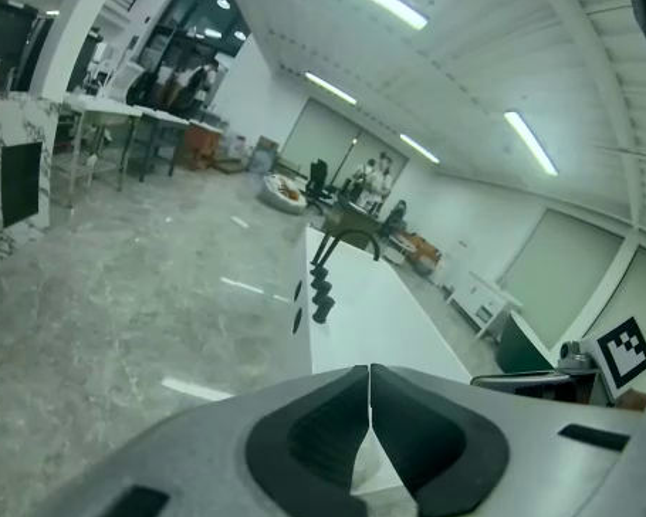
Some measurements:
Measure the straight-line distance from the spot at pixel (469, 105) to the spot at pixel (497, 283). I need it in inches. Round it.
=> approx 120 inches
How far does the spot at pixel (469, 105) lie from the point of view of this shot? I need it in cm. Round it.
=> Its depth is about 226 centimeters.
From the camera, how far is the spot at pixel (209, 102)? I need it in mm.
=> Looks like 4819 millimeters.
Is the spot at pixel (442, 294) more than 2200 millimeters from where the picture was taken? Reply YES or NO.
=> YES
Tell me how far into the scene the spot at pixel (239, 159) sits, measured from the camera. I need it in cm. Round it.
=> It's about 532 centimeters away.
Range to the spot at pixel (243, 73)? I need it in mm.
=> Around 4599 millimeters.
